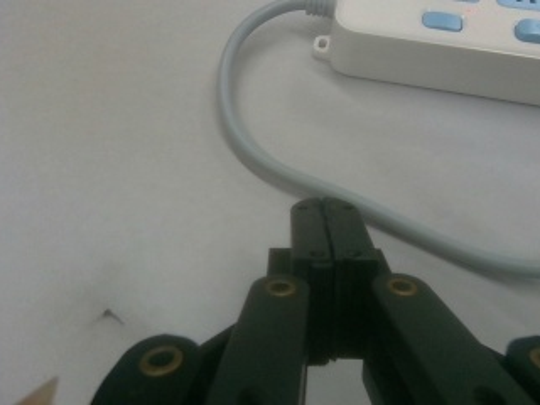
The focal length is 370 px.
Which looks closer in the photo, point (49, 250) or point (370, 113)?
point (49, 250)

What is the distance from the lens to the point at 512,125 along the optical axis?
173mm

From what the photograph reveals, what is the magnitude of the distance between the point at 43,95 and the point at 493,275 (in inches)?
8.95

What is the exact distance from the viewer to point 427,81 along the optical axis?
0.18 m

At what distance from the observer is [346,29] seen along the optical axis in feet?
0.54

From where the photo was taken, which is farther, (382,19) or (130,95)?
(130,95)

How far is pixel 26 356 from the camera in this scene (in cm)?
13.7

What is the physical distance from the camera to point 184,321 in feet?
0.46

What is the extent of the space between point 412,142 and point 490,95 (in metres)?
0.05

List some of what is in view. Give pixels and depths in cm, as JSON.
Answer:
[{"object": "strip", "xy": [503, 58], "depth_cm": 15.8}]

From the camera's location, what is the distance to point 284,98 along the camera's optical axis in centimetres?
18.5

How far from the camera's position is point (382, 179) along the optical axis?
164 millimetres

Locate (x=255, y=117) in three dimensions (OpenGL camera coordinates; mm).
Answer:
(-7, 42, -181)

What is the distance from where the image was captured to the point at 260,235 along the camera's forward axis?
0.15 metres

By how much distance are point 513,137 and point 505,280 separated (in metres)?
0.07

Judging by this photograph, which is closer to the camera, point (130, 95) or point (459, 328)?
point (459, 328)

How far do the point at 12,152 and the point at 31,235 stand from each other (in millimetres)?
46

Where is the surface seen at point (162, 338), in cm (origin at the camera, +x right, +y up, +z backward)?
(-1.8, -2.3, -6.3)
